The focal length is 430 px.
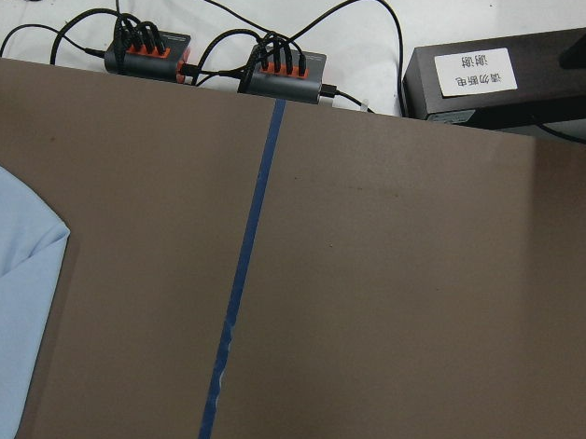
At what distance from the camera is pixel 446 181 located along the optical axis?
15.84 inches

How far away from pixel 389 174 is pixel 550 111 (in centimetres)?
22.2

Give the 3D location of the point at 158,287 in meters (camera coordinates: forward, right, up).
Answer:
(0.394, -0.123, -0.062)

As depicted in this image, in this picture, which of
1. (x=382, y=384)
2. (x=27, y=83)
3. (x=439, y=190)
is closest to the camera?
(x=382, y=384)

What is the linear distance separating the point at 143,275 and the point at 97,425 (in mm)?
131

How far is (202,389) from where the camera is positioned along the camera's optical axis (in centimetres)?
37.2

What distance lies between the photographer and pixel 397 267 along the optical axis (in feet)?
1.271

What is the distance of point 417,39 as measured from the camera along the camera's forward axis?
1.802 ft

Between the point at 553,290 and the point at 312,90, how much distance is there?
0.324 meters

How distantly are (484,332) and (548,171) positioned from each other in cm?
16.3

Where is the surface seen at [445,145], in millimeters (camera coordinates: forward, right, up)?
(410, 145, 70)

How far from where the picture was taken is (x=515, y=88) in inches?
17.97

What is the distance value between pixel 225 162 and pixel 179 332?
0.162 m

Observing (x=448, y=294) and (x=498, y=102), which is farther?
(x=498, y=102)

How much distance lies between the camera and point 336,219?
0.399 metres

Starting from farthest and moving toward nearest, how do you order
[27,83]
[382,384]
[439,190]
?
[27,83], [439,190], [382,384]

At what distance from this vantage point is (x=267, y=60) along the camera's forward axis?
51.5 centimetres

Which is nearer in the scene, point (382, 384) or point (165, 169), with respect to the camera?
point (382, 384)

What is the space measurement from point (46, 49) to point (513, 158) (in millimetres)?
583

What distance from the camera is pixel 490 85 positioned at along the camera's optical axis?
1.501 feet

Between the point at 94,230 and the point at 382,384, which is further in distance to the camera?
the point at 94,230

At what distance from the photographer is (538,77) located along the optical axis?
0.458m

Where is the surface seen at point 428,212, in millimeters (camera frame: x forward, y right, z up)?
(397, 125, 6)
